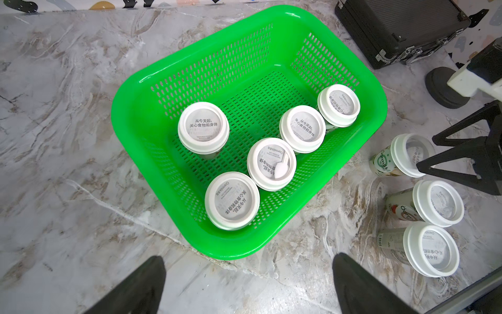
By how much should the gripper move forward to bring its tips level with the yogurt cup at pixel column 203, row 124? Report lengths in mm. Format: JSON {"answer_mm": 183}
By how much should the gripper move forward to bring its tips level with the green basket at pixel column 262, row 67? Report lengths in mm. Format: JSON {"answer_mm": 364}
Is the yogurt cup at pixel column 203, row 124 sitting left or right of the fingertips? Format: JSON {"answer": "left"}
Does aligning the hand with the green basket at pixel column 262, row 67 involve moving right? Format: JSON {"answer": true}
